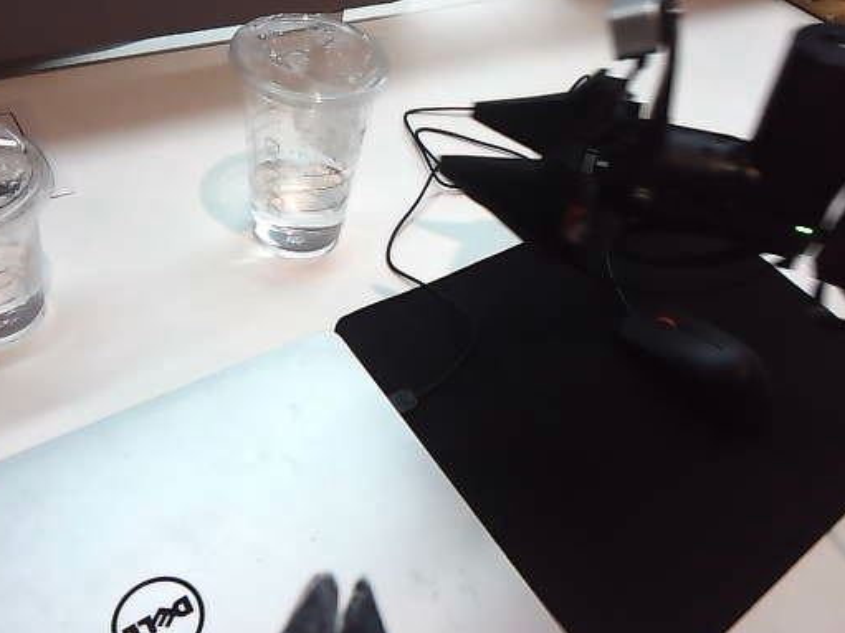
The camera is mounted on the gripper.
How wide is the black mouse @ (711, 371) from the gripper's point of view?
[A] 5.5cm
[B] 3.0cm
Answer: A
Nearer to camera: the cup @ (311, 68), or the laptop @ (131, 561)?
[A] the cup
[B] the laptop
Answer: B
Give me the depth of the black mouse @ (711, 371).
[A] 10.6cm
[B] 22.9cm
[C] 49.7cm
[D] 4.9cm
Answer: C
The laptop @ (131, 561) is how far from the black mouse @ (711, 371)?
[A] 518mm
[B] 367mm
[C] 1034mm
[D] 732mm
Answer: B
